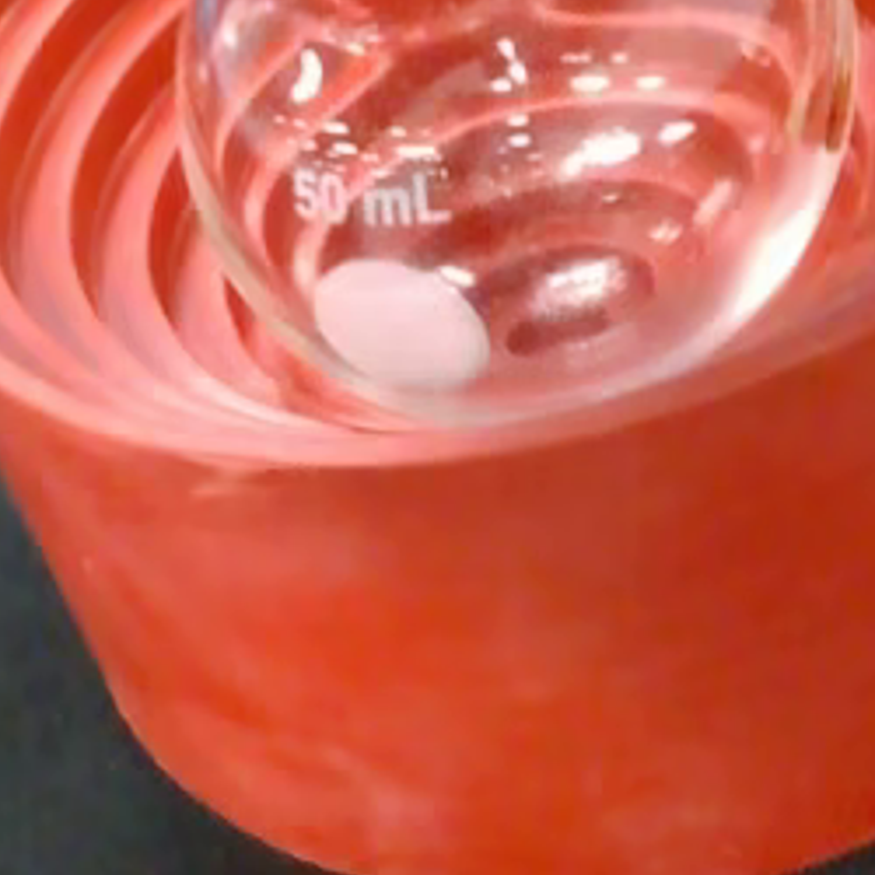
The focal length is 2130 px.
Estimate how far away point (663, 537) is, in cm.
13.1
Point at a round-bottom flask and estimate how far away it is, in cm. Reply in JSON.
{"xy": [516, 120], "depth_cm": 14.6}
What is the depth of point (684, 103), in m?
0.148
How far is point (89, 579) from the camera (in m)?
0.159
